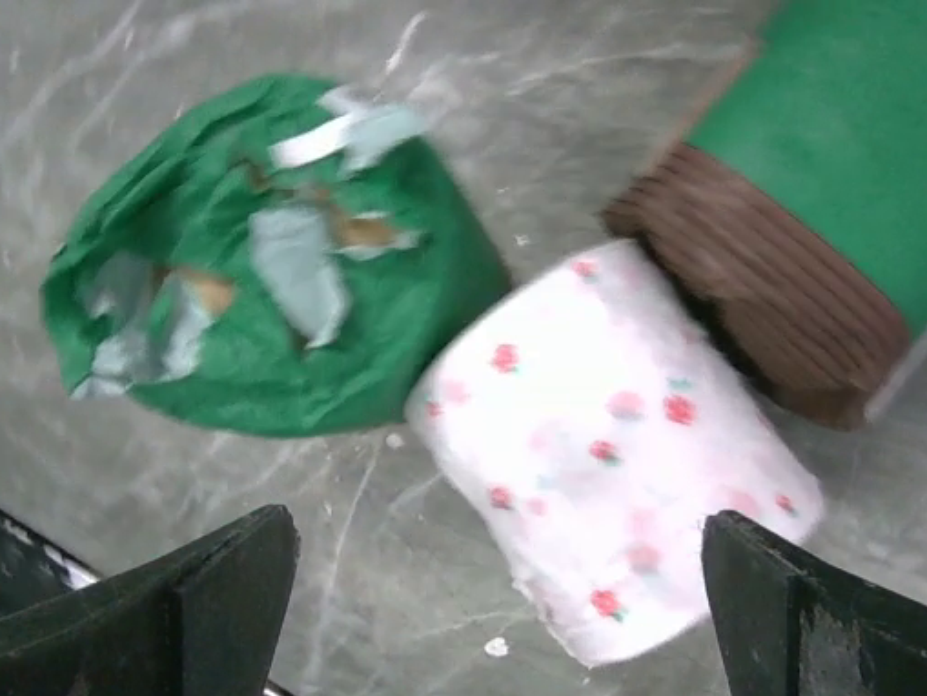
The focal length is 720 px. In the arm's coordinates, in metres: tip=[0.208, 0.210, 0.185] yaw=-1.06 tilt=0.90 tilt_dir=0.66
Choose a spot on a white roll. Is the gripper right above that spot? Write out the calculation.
White roll: pixel (587, 418)
Going straight down, the gripper lands at: (558, 487)
Error right in the picture ≈ 0.009 m
Error up in the picture ≈ 0.022 m
Picture right, in the arm's axes = (cos(yaw), sin(yaw)) = (cos(-1.06), sin(-1.06)) = (0.489, -0.872)
Picture up, in the arm's axes = (-sin(yaw), cos(yaw)) = (0.872, 0.489)
Move = error right × picture right + error up × picture up = 0.009 × (0.489, -0.872) + 0.022 × (0.872, 0.489) = (0.024, 0.003) m
Goal = tip + move = (0.208, 0.210) + (0.024, 0.003) = (0.232, 0.213) m
Distance to move = √(0.024² + 0.003²) = 0.024 m
Lined up (within 0.02 m)? 0.024 ≥ 0.02, so no
